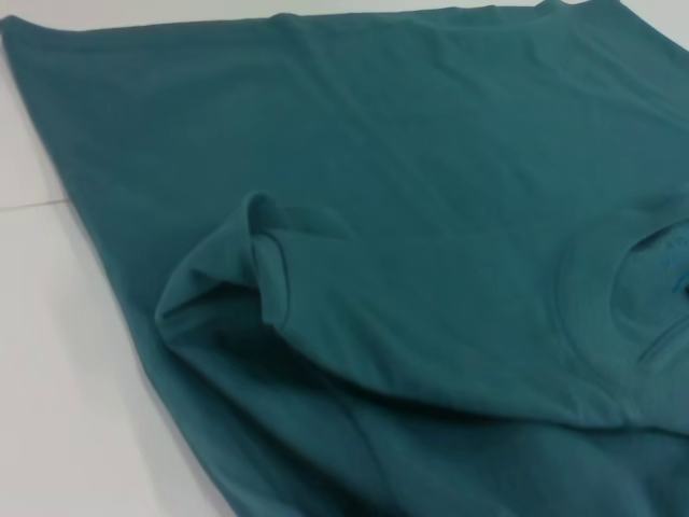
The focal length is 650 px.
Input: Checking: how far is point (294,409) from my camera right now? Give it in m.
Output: around 0.239 m
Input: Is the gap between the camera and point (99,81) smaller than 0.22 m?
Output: nope
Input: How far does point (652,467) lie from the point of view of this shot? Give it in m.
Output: around 0.250 m
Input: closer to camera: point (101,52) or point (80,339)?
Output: point (80,339)
